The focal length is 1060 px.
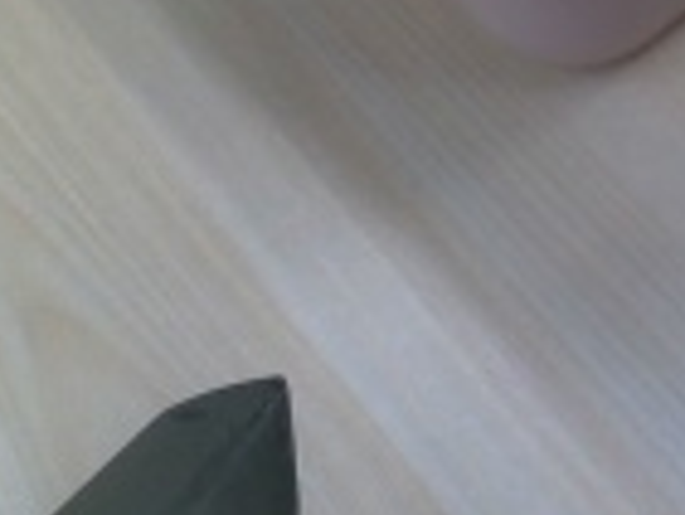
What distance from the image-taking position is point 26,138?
0.745 ft

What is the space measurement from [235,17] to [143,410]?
0.08 m

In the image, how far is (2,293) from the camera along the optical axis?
216mm

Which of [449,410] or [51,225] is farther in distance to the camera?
[51,225]

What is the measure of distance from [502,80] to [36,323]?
0.317 feet

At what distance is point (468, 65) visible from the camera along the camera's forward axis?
7.67 inches

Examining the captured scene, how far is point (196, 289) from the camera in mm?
200

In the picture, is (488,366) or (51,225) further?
(51,225)

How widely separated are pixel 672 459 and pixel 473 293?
0.145 ft

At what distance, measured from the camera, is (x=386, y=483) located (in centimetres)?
17.3

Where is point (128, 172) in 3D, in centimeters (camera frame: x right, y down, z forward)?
(-3.8, -1.5, 21.5)

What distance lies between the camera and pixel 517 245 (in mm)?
179

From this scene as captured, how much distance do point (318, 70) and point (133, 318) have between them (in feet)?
0.18

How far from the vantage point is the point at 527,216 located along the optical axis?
0.590 feet

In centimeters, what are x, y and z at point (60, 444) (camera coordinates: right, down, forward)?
(-4.8, 3.4, 19.9)

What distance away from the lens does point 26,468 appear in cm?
20.0

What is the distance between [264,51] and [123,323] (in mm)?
57

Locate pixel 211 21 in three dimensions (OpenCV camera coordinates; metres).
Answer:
(-0.023, -0.045, 0.220)

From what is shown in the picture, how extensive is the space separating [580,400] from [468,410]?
0.061 feet

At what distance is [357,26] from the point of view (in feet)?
0.68
